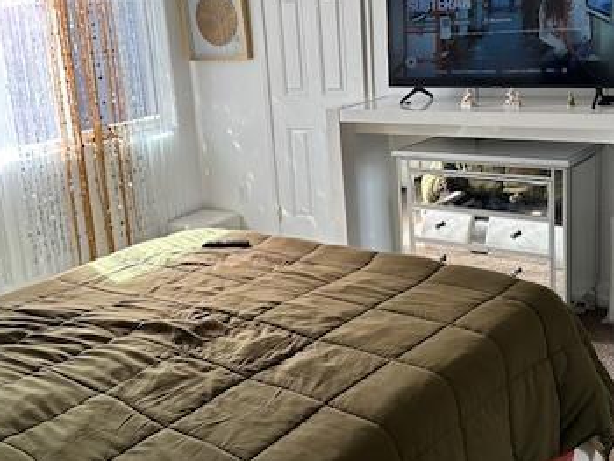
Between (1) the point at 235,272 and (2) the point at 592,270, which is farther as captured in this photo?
(2) the point at 592,270

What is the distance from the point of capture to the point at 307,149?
473 centimetres

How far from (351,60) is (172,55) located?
1.21 m

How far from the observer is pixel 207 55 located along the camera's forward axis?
4.94 m

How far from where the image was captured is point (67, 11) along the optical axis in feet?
13.9

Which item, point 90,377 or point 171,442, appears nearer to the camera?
point 171,442

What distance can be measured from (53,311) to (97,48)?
2.47m

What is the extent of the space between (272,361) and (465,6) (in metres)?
2.34

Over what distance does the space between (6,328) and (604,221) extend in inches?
106

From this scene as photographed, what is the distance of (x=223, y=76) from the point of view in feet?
16.3

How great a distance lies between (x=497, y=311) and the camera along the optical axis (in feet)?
6.81

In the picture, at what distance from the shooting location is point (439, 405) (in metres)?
1.70

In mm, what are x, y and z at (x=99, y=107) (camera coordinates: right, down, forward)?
(-1157, -685, 4457)

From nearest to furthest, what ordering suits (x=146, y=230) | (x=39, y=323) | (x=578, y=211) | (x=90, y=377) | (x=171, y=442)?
(x=171, y=442), (x=90, y=377), (x=39, y=323), (x=578, y=211), (x=146, y=230)

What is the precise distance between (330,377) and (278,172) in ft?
10.5

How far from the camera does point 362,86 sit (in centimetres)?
438

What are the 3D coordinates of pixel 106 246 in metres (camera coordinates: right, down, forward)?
(-1.16, 0.09, 4.65)

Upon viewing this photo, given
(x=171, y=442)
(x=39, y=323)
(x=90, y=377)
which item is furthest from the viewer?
(x=39, y=323)

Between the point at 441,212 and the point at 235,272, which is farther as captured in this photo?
the point at 441,212

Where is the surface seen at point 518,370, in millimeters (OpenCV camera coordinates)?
(509, 336, 1951)

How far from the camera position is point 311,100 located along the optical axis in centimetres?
461

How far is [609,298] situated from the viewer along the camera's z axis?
3.70 m

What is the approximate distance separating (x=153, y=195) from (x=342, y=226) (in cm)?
144
